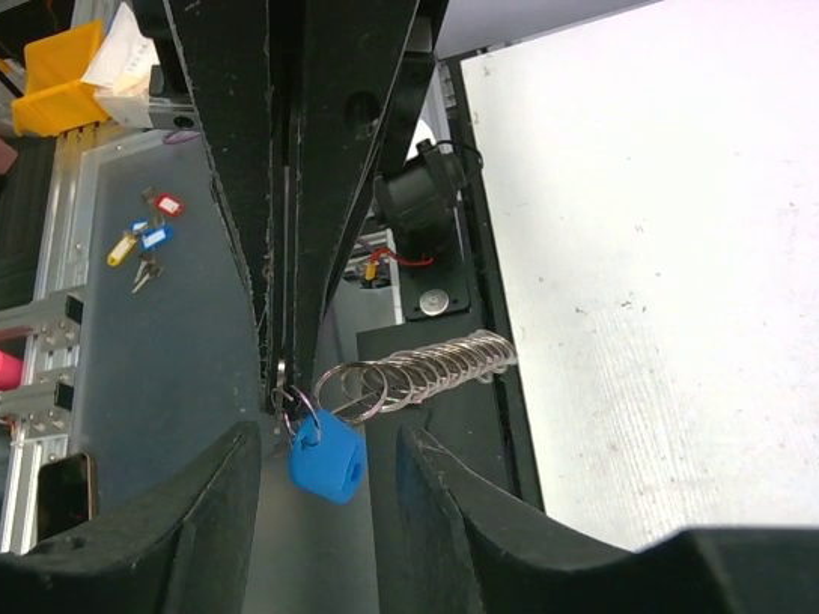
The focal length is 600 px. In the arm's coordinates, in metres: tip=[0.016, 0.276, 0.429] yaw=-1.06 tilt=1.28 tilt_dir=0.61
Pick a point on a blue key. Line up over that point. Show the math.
Blue key: at (327, 462)
Spot straight below the gripper: (350, 451)
Gap right in the image: about -0.006 m
Gap up in the image: about -0.003 m
Image right, in the arm's axes = (cos(yaw), sin(yaw)) = (cos(-1.06), sin(-1.06)) = (0.489, -0.872)
Image up, in the arm's axes = (-sin(yaw), cos(yaw)) = (0.872, 0.489)
Move = gap right * image right + gap up * image up = -0.006 * (0.489, -0.872) + (-0.003) * (0.872, 0.489) = (-0.006, 0.004) m
New position = tip + move = (0.016, 0.276) + (-0.006, 0.004) = (0.010, 0.280) m
Distance to move = sqrt((-0.006)^2 + 0.004^2) = 0.007 m
Lined up before moving (within 0.02 m)? 0.007 < 0.02, so yes
